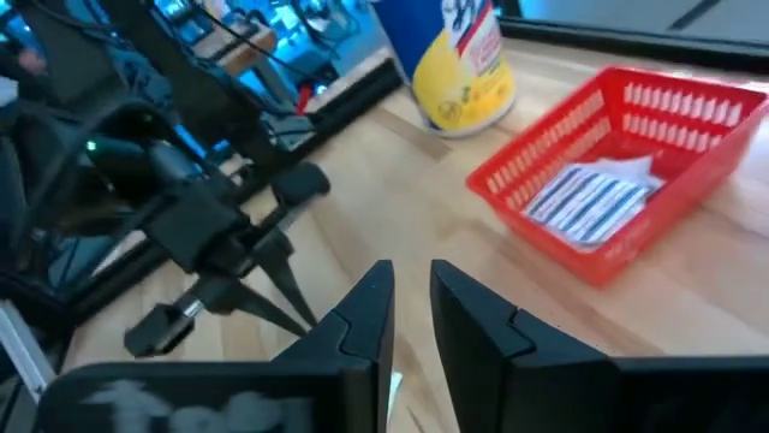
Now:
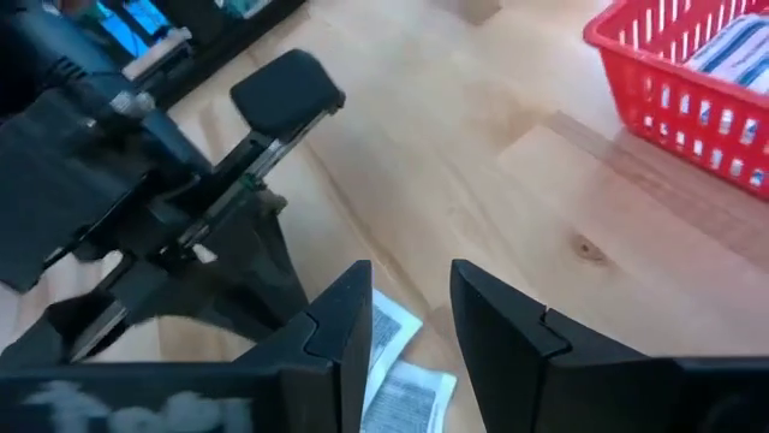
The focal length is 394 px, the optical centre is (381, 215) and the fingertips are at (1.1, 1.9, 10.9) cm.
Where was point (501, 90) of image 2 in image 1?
[446, 204]
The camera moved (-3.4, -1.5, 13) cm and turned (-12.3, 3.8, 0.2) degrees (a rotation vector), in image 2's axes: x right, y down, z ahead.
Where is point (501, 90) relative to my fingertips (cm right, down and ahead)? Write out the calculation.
In image 1: (446, 204)
Lens distortion: small
Without the rotation = (446, 204) rotated by (12.3, -3.8, -0.2) degrees = (421, 118)
Shift in x = 421 − 501 = -80 px
Pixels from centre = 421 − 381 = 40 px
Depth = (focal length × move right − pixels from centre × move ahead) ÷ shift = (394 × (-3.4) − 40 × 13) ÷ (-80) = (-1339.6 − 520) ÷ (-80) = -1859.6 ÷ (-80) = 23.2 cm
Right of the camera = (x − centre x) × depth ÷ focal length = (501 − 381) × 23.2 ÷ 394 = 7.1 cm
Down from the camera = (y − centre y) × depth ÷ focal length = (90 − 215) × 23.2 ÷ 394 = -7.4 cm
From the fingertips = (right, down, depth) − fingertips = (7.1, -7.4, 23.2) − (1.1, 1.9, 10.9) = (6.0, -9.3, 12.3) cm
Between the fingers? no
